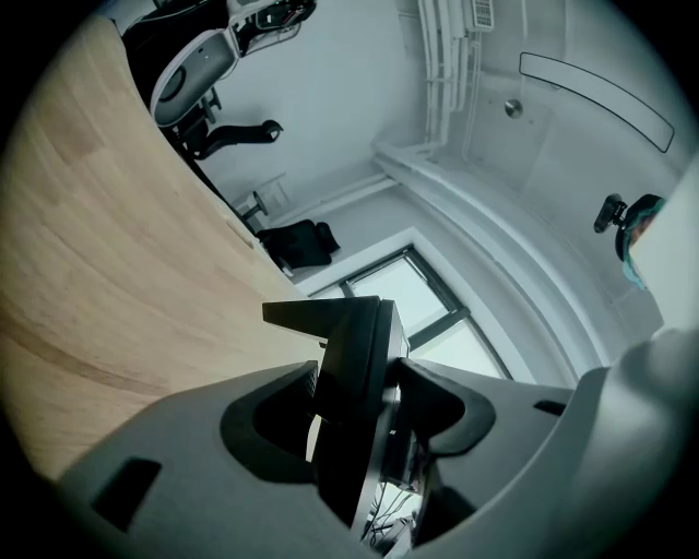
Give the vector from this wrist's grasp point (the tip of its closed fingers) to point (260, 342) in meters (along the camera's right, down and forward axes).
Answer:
(-0.182, 0.063, 0.164)

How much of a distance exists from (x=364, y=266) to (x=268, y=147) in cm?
163.3

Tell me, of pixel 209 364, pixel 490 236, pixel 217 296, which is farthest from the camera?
pixel 490 236

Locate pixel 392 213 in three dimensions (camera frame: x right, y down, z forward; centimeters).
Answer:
(43.4, -75.1, 176.2)

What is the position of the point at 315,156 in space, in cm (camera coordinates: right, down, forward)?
(-44.4, -140.9, 160.5)

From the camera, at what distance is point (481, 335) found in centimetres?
123.1

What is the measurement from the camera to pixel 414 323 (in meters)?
1.463

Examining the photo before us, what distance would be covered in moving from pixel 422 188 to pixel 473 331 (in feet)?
4.735

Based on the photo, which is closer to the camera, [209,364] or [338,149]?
[209,364]

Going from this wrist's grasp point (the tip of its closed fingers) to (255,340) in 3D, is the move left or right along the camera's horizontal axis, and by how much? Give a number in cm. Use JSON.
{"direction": "left", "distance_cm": 18.6}

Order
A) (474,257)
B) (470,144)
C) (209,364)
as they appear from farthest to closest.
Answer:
1. (470,144)
2. (474,257)
3. (209,364)

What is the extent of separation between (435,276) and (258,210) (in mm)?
1695

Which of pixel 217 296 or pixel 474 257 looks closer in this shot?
pixel 217 296

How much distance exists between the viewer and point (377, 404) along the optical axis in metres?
0.069

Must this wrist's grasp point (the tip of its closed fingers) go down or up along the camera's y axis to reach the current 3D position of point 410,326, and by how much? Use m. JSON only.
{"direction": "down", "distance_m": 0.384}

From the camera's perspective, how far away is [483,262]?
1.250 m

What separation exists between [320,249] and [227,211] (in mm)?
1158

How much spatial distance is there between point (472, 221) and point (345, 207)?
4.651 ft

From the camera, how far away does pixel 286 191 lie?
1.769 m

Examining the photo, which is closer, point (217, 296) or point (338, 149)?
point (217, 296)

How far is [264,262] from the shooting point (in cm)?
46.7

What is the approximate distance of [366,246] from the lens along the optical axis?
1591mm

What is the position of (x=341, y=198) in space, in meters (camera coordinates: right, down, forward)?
(-0.141, -0.909, 1.720)

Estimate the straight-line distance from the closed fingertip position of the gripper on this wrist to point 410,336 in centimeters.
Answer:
143.5

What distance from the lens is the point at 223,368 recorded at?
16.9 cm

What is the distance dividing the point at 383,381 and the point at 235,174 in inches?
83.99

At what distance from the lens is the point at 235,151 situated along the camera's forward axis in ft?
3.853
